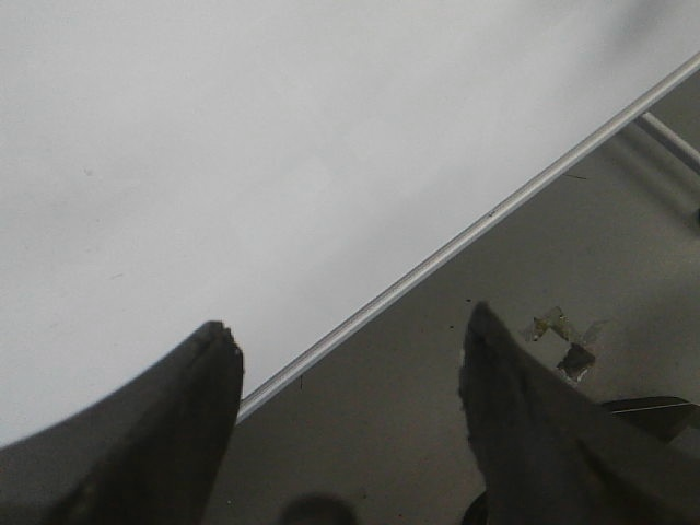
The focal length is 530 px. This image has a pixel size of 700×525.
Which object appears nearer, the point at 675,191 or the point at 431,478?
the point at 431,478

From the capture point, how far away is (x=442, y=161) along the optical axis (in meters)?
0.42

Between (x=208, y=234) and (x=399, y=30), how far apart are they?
7.20 inches

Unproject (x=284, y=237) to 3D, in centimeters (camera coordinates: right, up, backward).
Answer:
(-4.7, 0.0, -38.0)

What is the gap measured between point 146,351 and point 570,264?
1000mm

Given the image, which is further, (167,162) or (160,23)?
(167,162)

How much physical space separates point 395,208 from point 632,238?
94.6cm

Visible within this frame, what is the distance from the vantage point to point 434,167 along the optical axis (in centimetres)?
41.8

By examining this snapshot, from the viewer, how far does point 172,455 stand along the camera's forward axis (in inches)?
3.34

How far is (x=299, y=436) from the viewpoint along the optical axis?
3.576ft

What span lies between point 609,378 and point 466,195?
31.58 inches

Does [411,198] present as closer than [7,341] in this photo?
No

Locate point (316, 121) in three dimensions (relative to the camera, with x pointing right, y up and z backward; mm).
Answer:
(-23, 76, -352)

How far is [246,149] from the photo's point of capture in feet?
1.11

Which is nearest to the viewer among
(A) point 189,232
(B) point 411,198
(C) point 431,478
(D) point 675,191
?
(A) point 189,232

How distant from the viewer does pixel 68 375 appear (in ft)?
1.15

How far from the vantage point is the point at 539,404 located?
84 millimetres

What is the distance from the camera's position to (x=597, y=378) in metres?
1.06

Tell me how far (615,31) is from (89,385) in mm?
479

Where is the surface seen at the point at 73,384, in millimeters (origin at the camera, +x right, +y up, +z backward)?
(-181, -96, -354)

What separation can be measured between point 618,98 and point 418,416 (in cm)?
77.2

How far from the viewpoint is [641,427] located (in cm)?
89.6

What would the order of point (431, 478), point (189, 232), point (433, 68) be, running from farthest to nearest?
point (431, 478), point (433, 68), point (189, 232)
